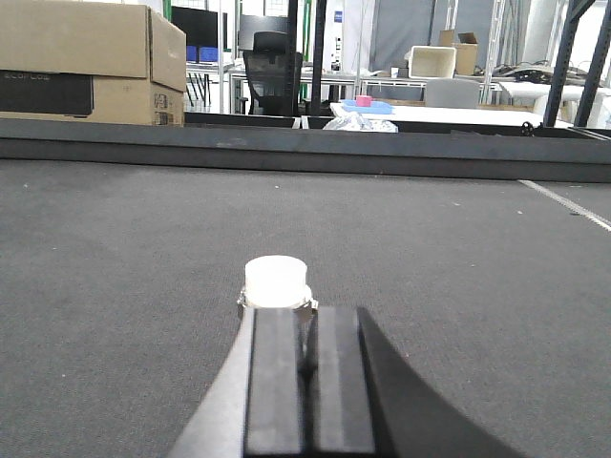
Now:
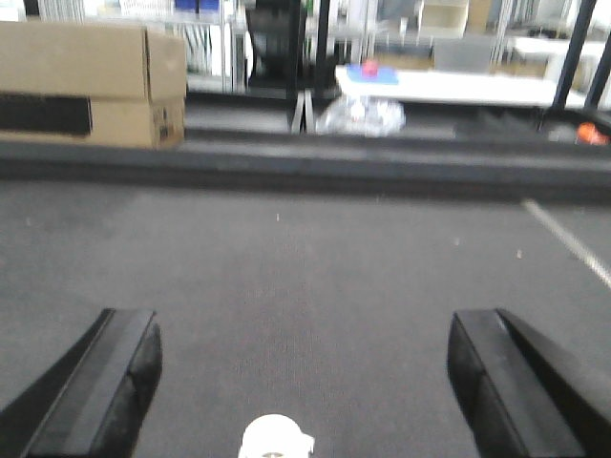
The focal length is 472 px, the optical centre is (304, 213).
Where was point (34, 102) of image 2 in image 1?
[38, 82]
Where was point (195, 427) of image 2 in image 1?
[192, 324]
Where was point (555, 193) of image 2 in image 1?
[551, 170]
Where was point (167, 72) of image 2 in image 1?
[169, 59]
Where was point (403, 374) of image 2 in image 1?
[408, 289]
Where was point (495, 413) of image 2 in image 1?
on the gripper
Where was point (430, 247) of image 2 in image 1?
[430, 207]
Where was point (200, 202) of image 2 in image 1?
[198, 176]
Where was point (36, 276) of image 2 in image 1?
[31, 220]
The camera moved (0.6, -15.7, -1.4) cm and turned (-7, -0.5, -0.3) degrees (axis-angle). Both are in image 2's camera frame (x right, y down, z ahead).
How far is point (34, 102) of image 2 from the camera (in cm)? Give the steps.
Match in image 1: (38, 82)
Lens distortion: small
With the camera's turn undone = (38, 82) rotated by (7, 0.5, 0.3) degrees = (33, 17)
Shift in y = 17 - 102 = -85 px
Pixels from centre = 17 - 213 = -196 px
Depth = (focal length * move down - pixels from centre * move ahead) / shift = (472 * (-15.7) - (-196) * (-1.4)) / (-85) = (-7410.4 - 274.4) / (-85) = -7684.8 / (-85) = 90.4 cm
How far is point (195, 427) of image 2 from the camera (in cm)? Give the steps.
Match in image 1: (192, 324)
Lens distortion: small
With the camera's turn undone = (192, 324) rotated by (7, 0.5, 0.3) degrees = (198, 264)
Shift in y = 264 - 427 = -163 px
Pixels from centre = 264 - 213 = 51 px
Depth = (focal length * move down - pixels from centre * move ahead) / shift = (472 * (-15.7) - 51 * (-1.4)) / (-163) = (-7410.4 - (-71.4)) / (-163) = -7339 / (-163) = 45.0 cm
